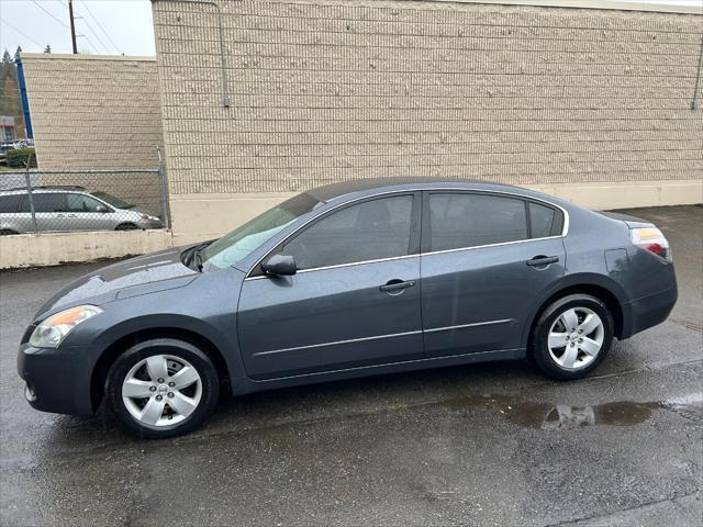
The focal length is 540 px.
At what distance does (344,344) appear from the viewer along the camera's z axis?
11.7ft

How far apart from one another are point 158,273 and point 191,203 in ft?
19.1

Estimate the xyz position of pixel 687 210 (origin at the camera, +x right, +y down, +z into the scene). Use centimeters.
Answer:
(699, -111, 1130)

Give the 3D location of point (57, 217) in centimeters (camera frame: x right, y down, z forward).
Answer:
(-528, -82, 974)

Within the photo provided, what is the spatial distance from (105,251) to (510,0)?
27.3 feet

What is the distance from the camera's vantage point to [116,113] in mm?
15266

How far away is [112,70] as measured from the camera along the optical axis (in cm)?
1505

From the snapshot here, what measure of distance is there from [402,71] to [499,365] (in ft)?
22.1

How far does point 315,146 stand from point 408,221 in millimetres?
6202

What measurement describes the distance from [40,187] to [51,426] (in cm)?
882

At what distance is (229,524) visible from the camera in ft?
8.70

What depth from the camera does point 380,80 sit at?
962 centimetres

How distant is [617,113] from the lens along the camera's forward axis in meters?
10.8

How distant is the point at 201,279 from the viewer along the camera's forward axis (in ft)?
11.3

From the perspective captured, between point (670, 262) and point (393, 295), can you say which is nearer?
point (393, 295)

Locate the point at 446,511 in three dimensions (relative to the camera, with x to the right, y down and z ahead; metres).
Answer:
(0.48, 1.24, 2.72)

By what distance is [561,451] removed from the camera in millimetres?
3217

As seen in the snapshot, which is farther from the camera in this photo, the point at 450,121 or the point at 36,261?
the point at 450,121

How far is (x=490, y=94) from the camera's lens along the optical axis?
33.3 ft

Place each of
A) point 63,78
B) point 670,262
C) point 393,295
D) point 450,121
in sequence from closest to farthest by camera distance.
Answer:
point 393,295, point 670,262, point 450,121, point 63,78

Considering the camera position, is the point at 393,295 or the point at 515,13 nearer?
the point at 393,295

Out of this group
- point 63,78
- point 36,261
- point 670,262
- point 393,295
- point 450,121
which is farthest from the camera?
point 63,78

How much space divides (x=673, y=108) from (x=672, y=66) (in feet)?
2.70
